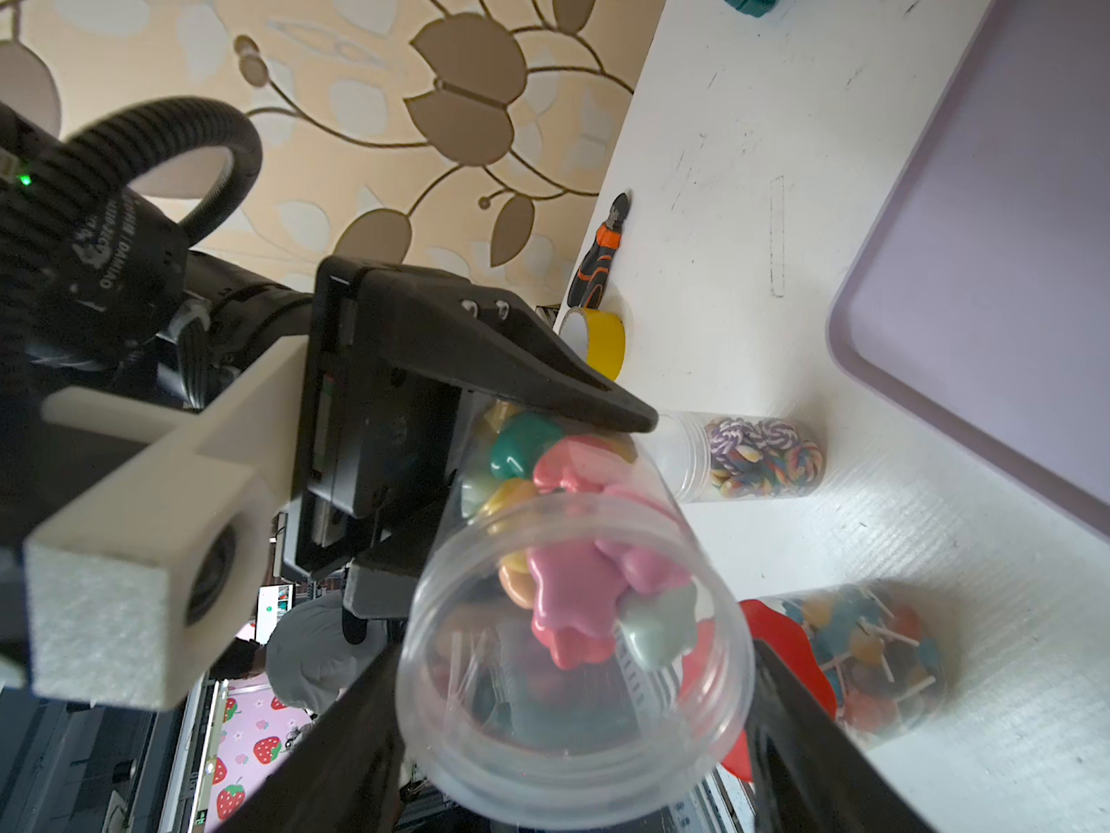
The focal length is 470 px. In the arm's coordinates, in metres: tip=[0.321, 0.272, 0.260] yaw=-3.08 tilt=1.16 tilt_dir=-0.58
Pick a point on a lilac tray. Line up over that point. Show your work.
Lilac tray: pixel (1023, 314)
Spot straight below the gripper: (563, 673)
Gap right in the picture: about 0.001 m
Gap up in the picture: about 0.108 m
Picture right, in the arm's axes = (cos(yaw), sin(yaw)) = (cos(-3.08), sin(-3.08)) = (-0.998, -0.062)
Picture up, in the arm's axes = (-sin(yaw), cos(yaw)) = (0.062, -0.998)
Move = gap right * picture right + gap up * picture up = 0.001 * (-0.998, -0.062) + 0.108 * (0.062, -0.998) = (0.006, -0.108) m
New position = tip + move = (0.321, 0.272) + (0.006, -0.108) = (0.327, 0.164) m
Length of the move = sqrt(0.006^2 + (-0.108)^2) = 0.108 m
Lined up before moving (within 0.02 m)? 0.108 >= 0.02, so no
